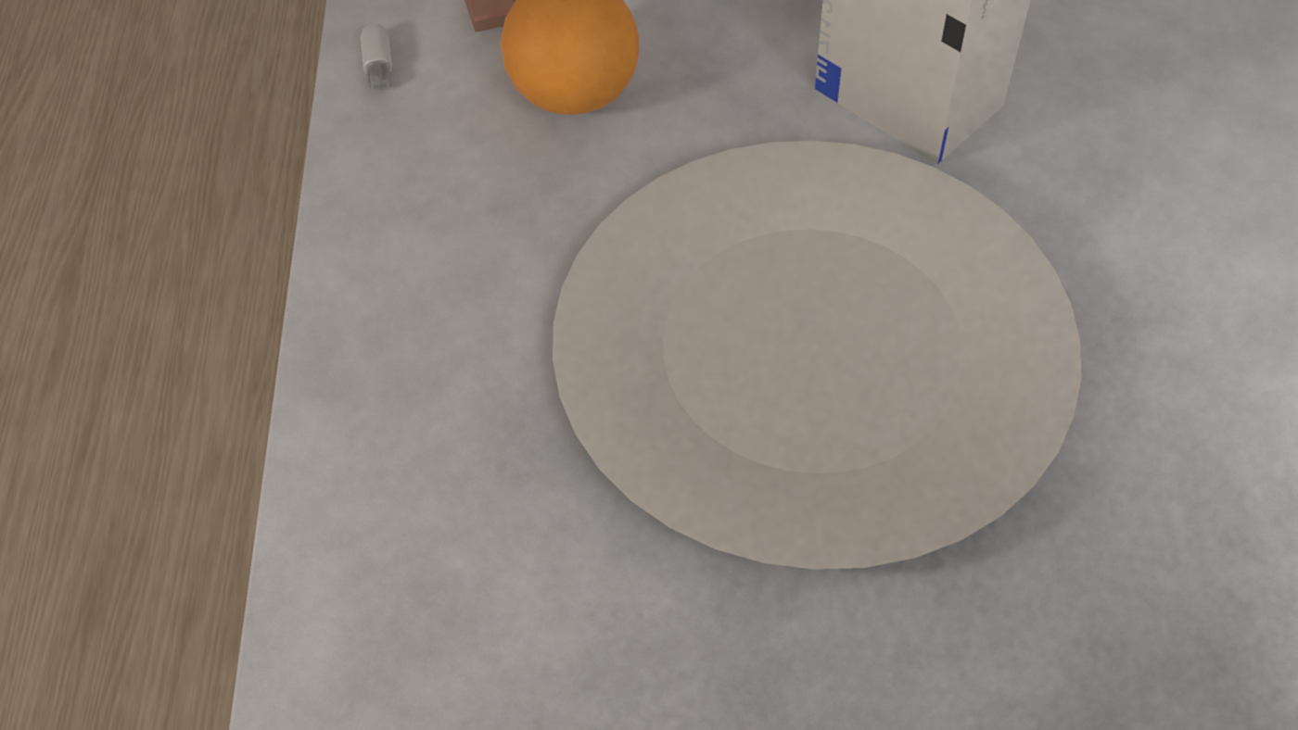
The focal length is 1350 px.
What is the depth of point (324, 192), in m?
0.777
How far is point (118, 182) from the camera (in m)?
1.672
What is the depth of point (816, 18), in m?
0.846
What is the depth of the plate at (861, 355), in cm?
68.1
